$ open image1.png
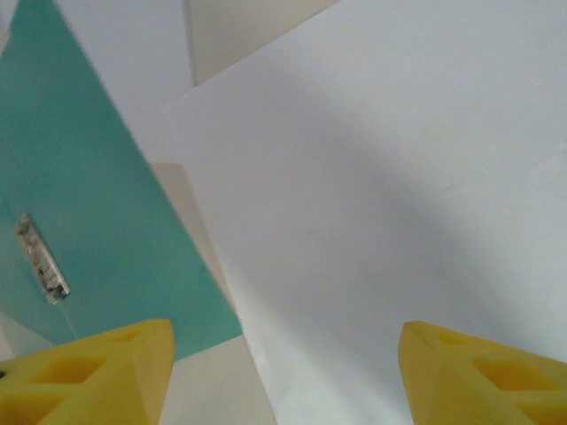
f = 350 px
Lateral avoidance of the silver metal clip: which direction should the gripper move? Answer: right
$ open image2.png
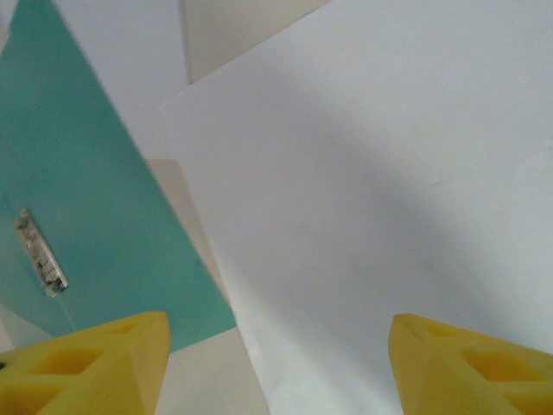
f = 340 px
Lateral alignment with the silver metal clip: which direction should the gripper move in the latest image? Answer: left
